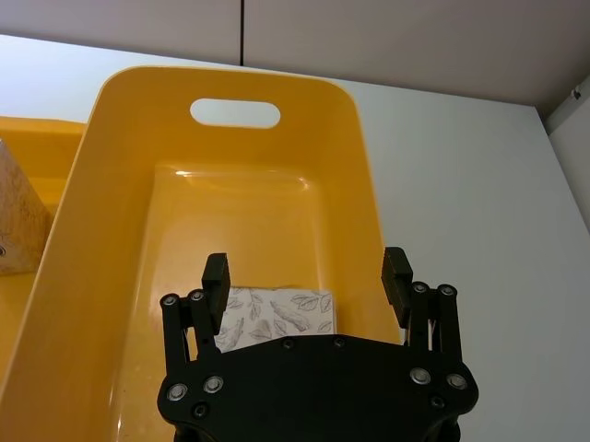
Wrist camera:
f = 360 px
<question>Pixel (560, 104) closer than pixel (5, 236)? True or false?</question>
<answer>False</answer>
<question>How distant is pixel (536, 179) from pixel (365, 130)? In millimeters, please. A rough figure will do.</question>
<answer>244 mm</answer>
<question>Give me the depth of pixel (177, 71). In millimeters, please. A rough figure will do.</question>
<answer>289 mm</answer>
<question>Between pixel (551, 254) and pixel (560, 104), what's the distance? In millimeters, please. A rough figure will do.</question>
<answer>270 mm</answer>
<question>Would you say pixel (536, 179) or pixel (25, 371) is farther from the camera?</question>
<answer>Pixel (536, 179)</answer>
<question>Give me the depth of pixel (365, 130). In millimeters, please. A rough figure will do.</question>
<answer>461 mm</answer>
<question>Tell me the distance from the camera to pixel (551, 254). In millimeters, please. A rough figure will do.</question>
<answer>426 mm</answer>
<question>Please estimate how far pixel (177, 71) lies from pixel (25, 371). In millimeters, please. A rough figure will do.</question>
<answer>228 mm</answer>
